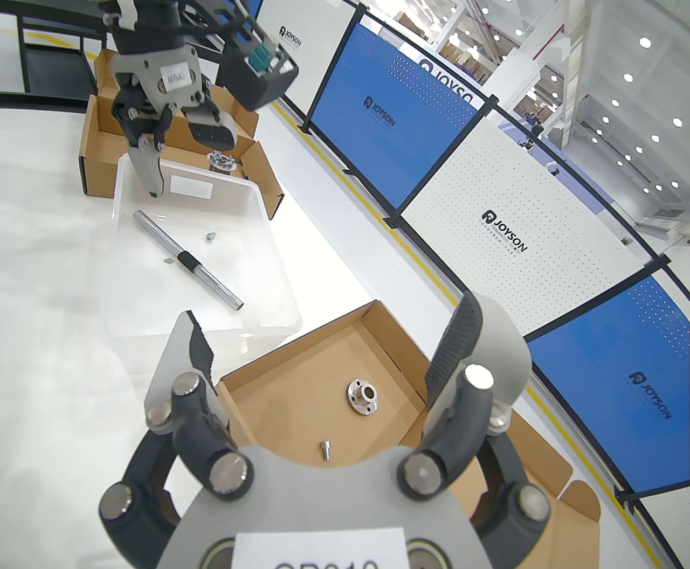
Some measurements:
Measured across, the round flange at 363,396 comes to 4.6 cm.
The distance of the round flange at 363,396 from the small bolt at 326,448 is about 8.7 cm.
Of the round flange at 363,396 and the small bolt at 326,448, the camera is closer to the small bolt.
